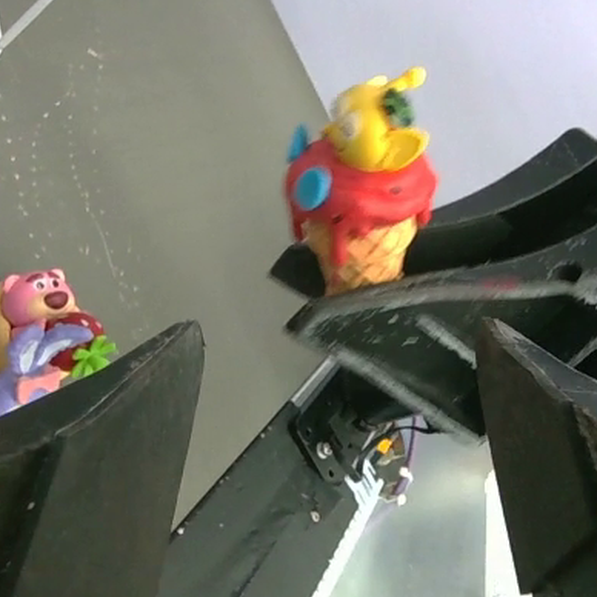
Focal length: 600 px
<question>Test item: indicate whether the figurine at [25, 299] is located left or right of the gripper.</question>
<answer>left</answer>
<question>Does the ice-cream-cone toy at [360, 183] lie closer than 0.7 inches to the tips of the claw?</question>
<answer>no</answer>
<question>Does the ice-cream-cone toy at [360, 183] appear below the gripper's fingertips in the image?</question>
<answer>no</answer>
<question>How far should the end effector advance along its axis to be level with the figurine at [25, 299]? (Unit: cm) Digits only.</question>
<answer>9.8</answer>
